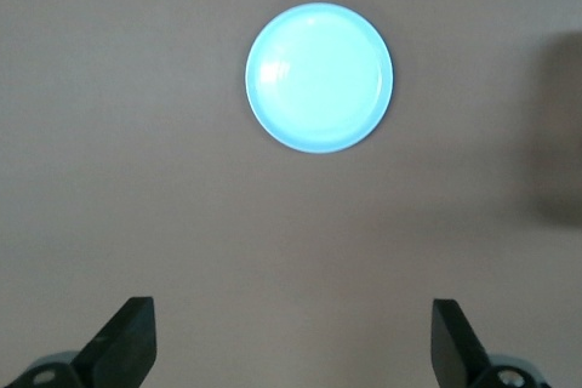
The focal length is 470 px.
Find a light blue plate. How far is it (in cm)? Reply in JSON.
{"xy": [320, 79], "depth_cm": 60.5}
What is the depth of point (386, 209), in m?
0.625
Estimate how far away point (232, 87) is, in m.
0.615
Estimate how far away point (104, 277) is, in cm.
64.5
